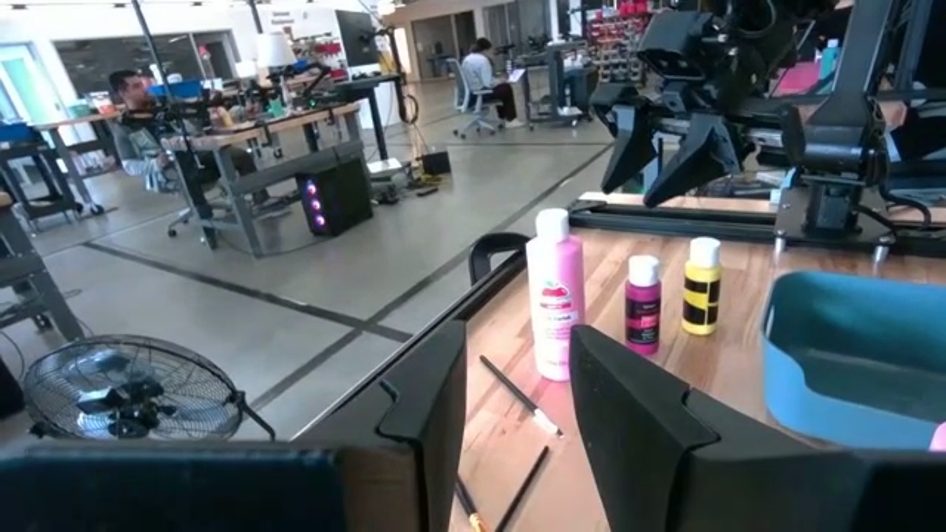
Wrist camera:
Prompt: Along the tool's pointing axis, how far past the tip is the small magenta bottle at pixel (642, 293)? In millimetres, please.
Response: Something like 321mm.

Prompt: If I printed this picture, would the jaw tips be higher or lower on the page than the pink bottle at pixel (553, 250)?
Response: The jaw tips are lower in the picture.

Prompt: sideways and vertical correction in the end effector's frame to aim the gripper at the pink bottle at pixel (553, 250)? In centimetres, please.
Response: To line the gripper up with the pink bottle at pixel (553, 250) in its own frame, it should move 5cm right and 7cm down.

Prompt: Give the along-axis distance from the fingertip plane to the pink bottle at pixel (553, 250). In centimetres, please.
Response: It's 30cm.

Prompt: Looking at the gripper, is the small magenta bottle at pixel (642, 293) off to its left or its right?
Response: For the small magenta bottle at pixel (642, 293), it's right.

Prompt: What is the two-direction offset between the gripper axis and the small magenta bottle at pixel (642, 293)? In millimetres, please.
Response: To center the small magenta bottle at pixel (642, 293) on the tool axis, the gripper moves 146mm right and 119mm down.

